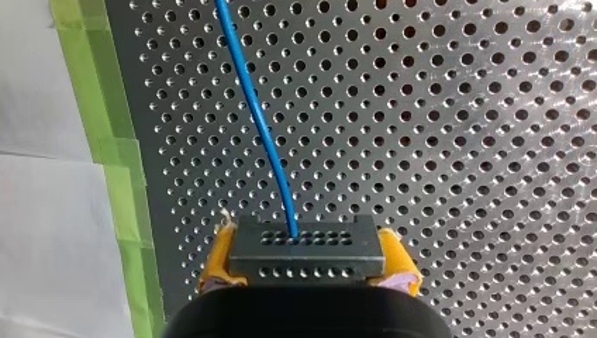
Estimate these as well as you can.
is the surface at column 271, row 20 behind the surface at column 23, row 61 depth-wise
No
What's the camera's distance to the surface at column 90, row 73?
365 mm
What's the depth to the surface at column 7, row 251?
491 mm
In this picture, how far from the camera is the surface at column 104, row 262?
454 mm
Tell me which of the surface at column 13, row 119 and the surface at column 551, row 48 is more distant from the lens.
The surface at column 13, row 119
